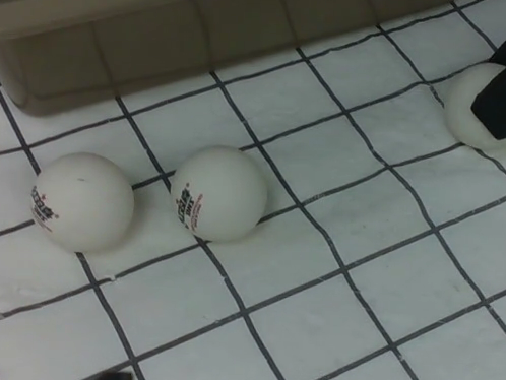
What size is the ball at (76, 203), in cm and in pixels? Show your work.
Actual span ≈ 3.9 cm
Endpoints: (32, 203), (134, 203)
Apparent span = 134 − 32 = 102 px
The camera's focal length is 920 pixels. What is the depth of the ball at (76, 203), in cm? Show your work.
Depth = focal length × actual span ÷ apparent span = 920 × 3.9 ÷ 102 = 35.2 cm
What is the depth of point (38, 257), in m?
0.380
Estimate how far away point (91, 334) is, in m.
0.363
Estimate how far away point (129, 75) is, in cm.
41.9
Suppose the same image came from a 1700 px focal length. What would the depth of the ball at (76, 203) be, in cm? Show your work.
Depth = focal length × actual span ÷ apparent span = 1700 × 3.9 ÷ 102 = 65.0 cm
